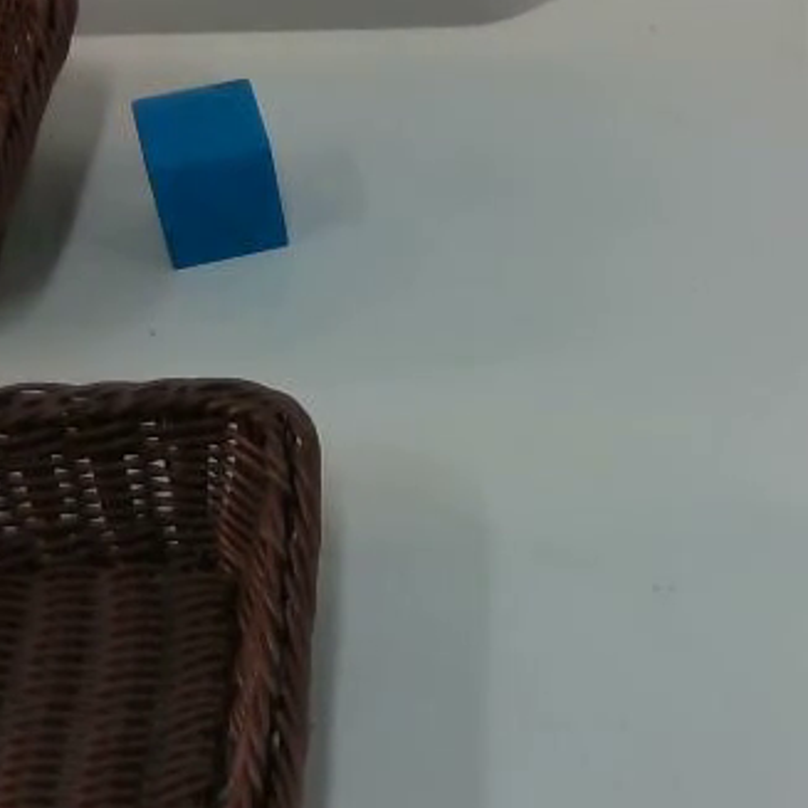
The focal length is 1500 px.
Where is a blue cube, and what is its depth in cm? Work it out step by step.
Position in the image: (203, 137)
Edges: (193, 90), (230, 256)
Apparent size = √((230 − 193)² + (256 − 90)²) = 170 px
Physical size ≈ 6.6 cm
Depth = focal length × physical size / apparent size = 1500 × 6.6 / 170 = 58.2 cm
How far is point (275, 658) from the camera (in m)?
0.411
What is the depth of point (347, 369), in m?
0.574
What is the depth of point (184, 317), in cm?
60.0
